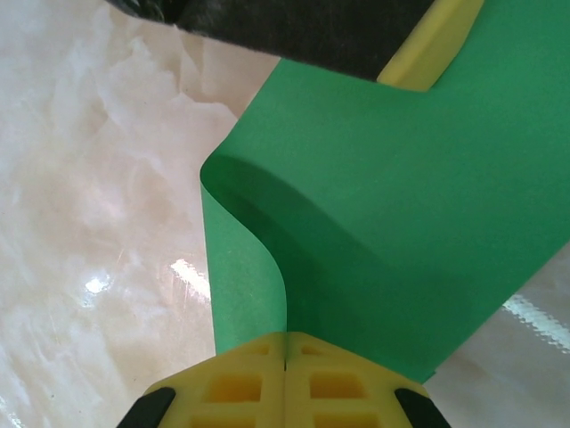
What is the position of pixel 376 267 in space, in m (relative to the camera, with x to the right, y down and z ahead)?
(0.027, 0.015, 0.105)

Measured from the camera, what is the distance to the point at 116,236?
0.14 m

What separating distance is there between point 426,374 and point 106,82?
0.15 m

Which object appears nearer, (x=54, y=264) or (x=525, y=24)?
(x=525, y=24)

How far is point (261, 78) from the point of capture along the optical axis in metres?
0.11

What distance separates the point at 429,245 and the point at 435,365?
35mm

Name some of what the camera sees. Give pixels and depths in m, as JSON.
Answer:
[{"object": "paper", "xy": [401, 205], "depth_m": 0.102}]

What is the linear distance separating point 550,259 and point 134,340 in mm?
141

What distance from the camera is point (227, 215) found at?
0.389ft

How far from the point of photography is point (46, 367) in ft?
0.49

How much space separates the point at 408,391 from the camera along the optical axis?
0.203 feet

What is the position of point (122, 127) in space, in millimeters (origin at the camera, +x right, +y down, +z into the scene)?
(-62, -34, 133)

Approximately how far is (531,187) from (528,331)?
1.51 inches

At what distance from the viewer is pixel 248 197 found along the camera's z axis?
0.12 meters

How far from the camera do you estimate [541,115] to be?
8.8 cm

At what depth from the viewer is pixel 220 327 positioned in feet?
0.40

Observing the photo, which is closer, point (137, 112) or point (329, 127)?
point (329, 127)

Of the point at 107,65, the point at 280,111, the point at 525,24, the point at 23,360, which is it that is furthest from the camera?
the point at 23,360
